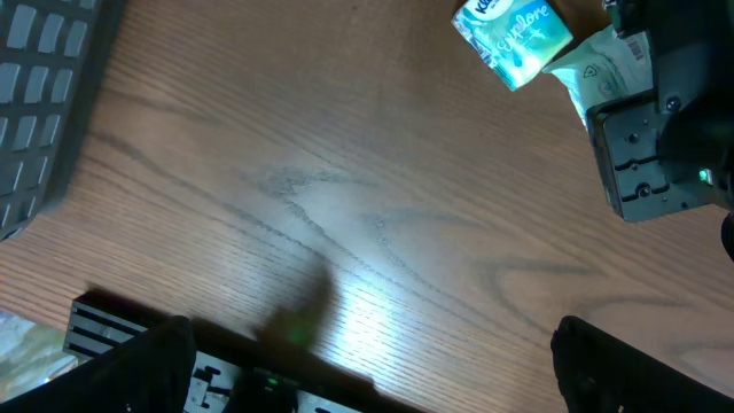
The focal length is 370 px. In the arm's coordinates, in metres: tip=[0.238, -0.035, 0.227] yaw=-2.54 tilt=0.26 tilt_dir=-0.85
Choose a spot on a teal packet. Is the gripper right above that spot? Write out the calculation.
Teal packet: at (516, 32)
Going straight down, the gripper lands at: (376, 193)
Error right in the picture ≈ 0.100 m
Error up in the picture ≈ 0.125 m
Picture right, in the arm's axes = (cos(yaw), sin(yaw)) = (cos(-2.54), sin(-2.54)) = (-0.824, -0.566)
Picture up, in the arm's axes = (-sin(yaw), cos(yaw)) = (0.566, -0.824)
Move = error right · picture right + error up · picture up = 0.100 · (-0.824, -0.566) + 0.125 · (0.566, -0.824) = (-0.012, -0.160) m
Goal = tip + move = (0.238, -0.035) + (-0.012, -0.160) = (0.226, -0.195) m
Length of the move = √((-0.012)² + (-0.160)²) = 0.160 m
Lined up (within 0.02 m)? 0.160 ≥ 0.02, so no
